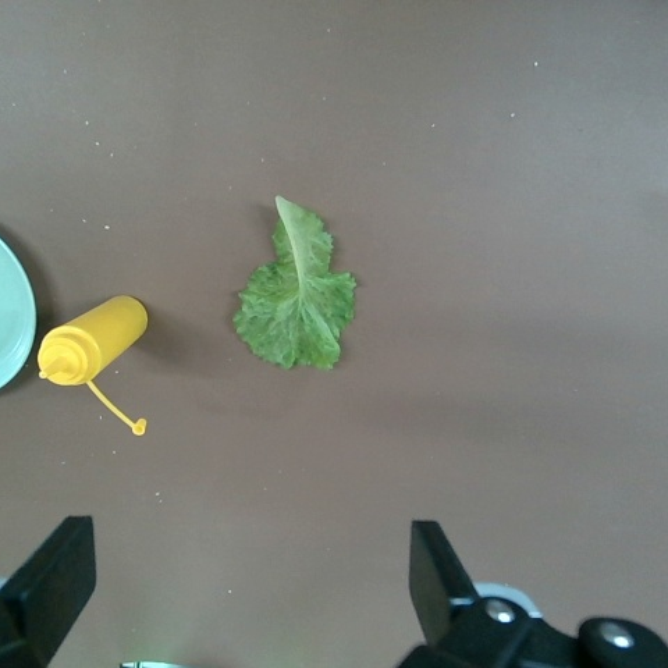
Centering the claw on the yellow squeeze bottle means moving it 148 millimetres left and 23 millimetres up.
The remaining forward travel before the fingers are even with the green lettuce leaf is 364 millimetres.
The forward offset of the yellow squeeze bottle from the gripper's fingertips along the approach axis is 243 millimetres.
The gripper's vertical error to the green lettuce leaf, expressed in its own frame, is 48 millimetres up.
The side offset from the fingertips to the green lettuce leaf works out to 18 millimetres right.
